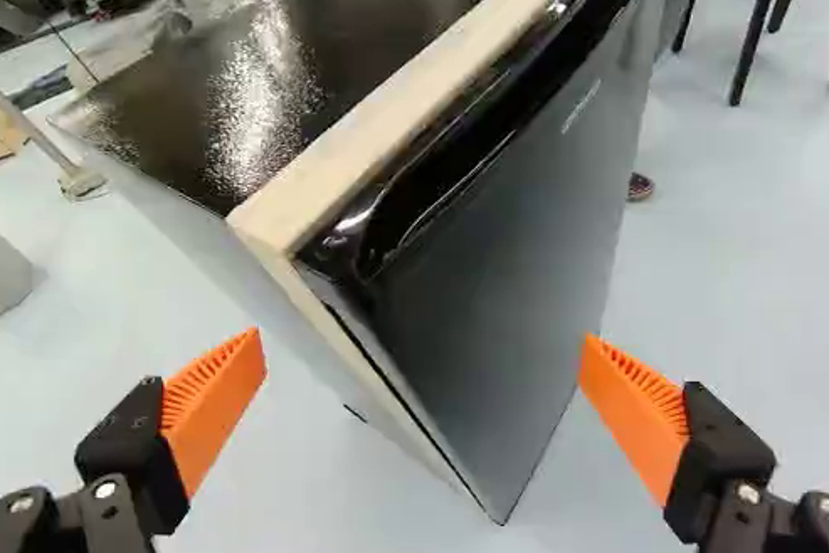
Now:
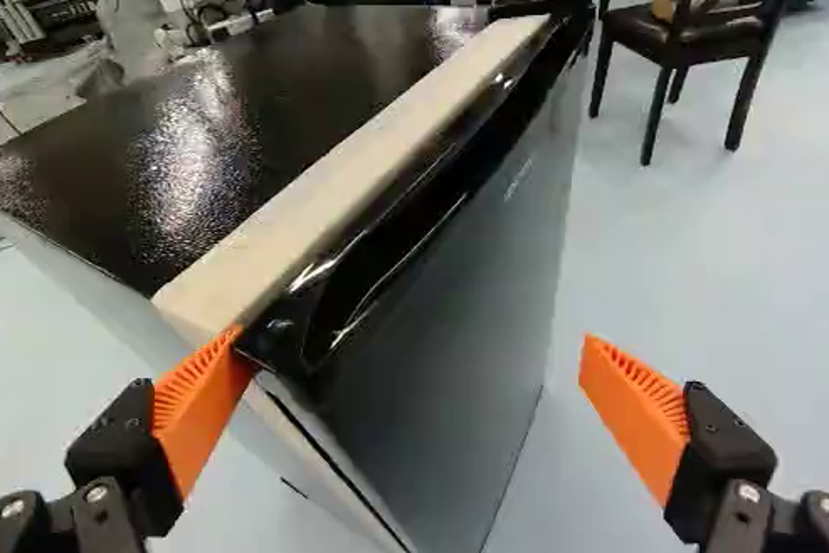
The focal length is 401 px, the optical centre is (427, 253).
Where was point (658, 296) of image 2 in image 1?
[734, 250]
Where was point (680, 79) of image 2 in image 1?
[783, 3]
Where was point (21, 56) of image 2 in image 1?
[99, 13]
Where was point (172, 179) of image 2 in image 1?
[239, 114]
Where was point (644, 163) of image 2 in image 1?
[734, 103]
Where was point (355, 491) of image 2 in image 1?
[407, 409]
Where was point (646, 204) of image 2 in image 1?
[730, 149]
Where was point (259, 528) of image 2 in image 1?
[325, 446]
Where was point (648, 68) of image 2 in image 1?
out of view
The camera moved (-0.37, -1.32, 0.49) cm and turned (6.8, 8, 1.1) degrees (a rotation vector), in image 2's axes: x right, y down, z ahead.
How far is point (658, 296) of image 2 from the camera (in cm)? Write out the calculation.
Match in image 1: (734, 250)
Lens distortion: small
Without the rotation = (734, 250) rotated by (-6.8, -8, -1.1) degrees = (655, 291)
Disparity in y = 291 − 296 = -5 px, too small to triangulate
Depth ≈ 109.6 cm
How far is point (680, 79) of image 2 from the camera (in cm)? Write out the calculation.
Match in image 1: (783, 3)
Lens distortion: too large to triangulate
Depth ≈ 181.4 cm
